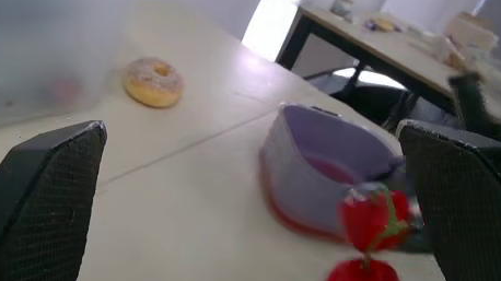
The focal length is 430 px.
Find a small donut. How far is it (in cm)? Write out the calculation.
Location: (153, 81)
Edge pixels: (126, 69), (181, 96)
Size in pixels = √((181 − 126)² + (96 − 69)²) = 61 px
Actual size ≈ 7.6 cm
Depth = focal length × actual size ÷ size in pixels = 430 × 7.6 ÷ 61 = 53.6 cm
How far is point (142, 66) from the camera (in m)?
0.536
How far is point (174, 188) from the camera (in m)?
0.413
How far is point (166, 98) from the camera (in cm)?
53.1
